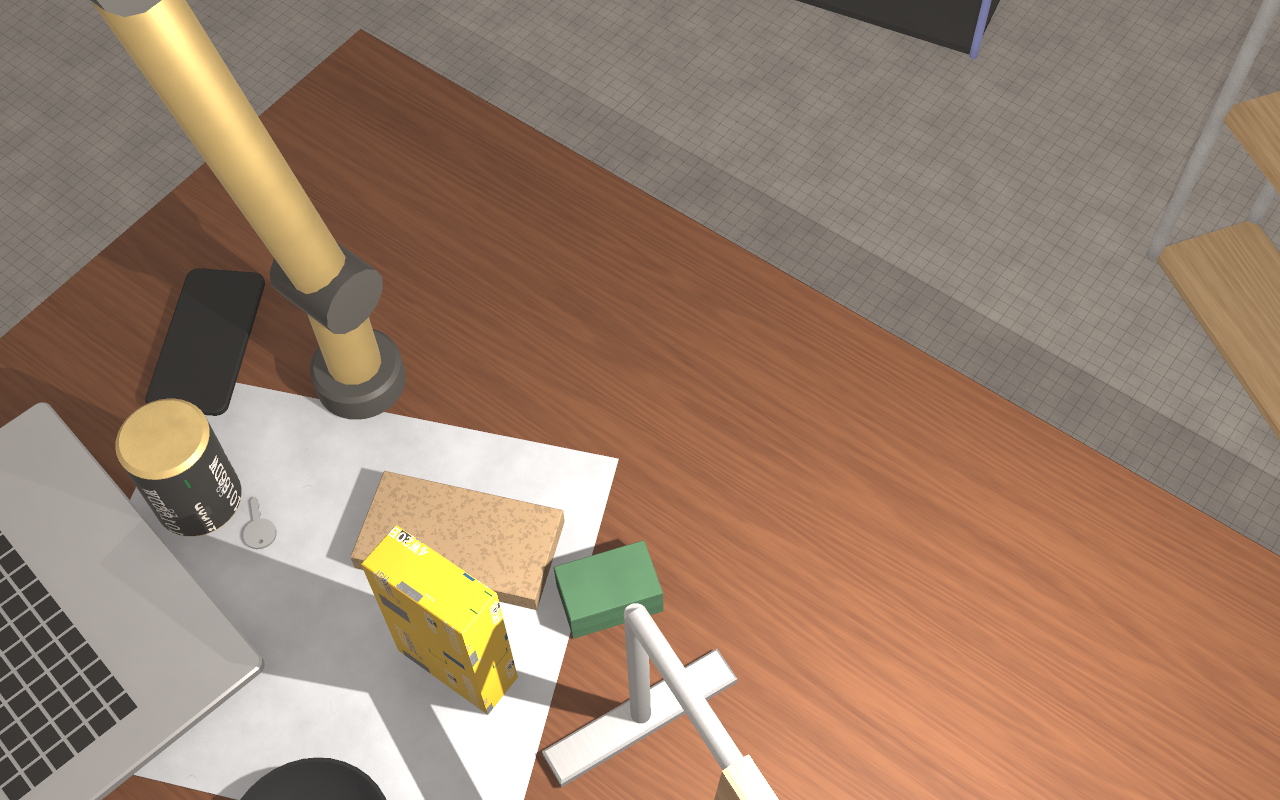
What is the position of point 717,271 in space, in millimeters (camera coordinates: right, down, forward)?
(73, -121, 1356)

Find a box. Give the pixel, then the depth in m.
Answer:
(442, 618), 0.999 m

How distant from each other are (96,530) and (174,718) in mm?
188

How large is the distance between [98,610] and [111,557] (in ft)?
0.155

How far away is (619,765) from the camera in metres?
1.113

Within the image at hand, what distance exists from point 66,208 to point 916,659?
1.733 metres

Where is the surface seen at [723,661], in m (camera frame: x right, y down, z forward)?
(0.066, 0.207, 1.142)

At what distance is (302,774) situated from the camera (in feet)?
3.592

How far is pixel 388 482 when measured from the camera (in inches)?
47.94

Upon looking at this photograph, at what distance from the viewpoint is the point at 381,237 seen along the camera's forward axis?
1384mm

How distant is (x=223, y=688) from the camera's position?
113.7 centimetres

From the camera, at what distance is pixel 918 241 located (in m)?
2.276

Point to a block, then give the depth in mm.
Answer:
(607, 588), 1147 mm

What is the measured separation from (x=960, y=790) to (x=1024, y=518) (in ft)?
0.799

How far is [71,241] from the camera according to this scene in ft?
7.567

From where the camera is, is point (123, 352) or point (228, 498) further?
point (123, 352)

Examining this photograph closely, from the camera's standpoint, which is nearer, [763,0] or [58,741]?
[58,741]

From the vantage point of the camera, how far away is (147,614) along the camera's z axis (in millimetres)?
1171
